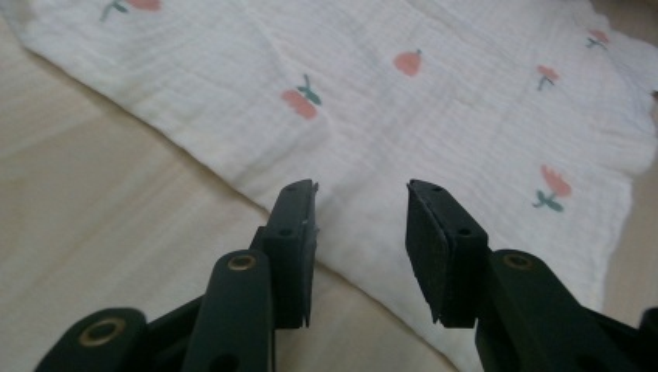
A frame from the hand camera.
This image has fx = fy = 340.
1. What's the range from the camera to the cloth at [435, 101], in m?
About 0.180 m from the camera.
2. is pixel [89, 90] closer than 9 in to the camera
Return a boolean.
True
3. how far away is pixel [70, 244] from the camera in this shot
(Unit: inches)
Around 4.5 in.
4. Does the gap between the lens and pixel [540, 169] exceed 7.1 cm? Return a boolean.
True
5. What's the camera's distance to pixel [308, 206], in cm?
Pixel [308, 206] sits about 8.9 cm away.
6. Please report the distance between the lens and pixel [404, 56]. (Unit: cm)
That's 19.1 cm.
